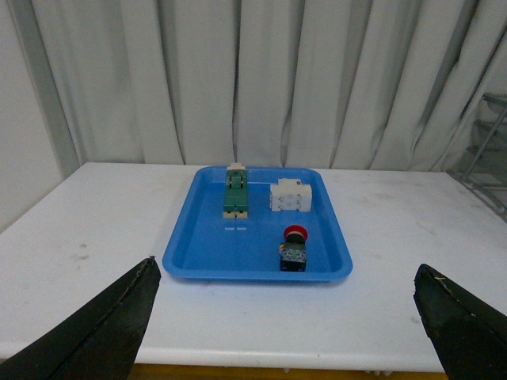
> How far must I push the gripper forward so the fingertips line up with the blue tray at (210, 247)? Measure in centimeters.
31.9 centimetres
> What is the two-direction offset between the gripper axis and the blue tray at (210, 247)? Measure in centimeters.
7.7 centimetres left / 25.7 centimetres down
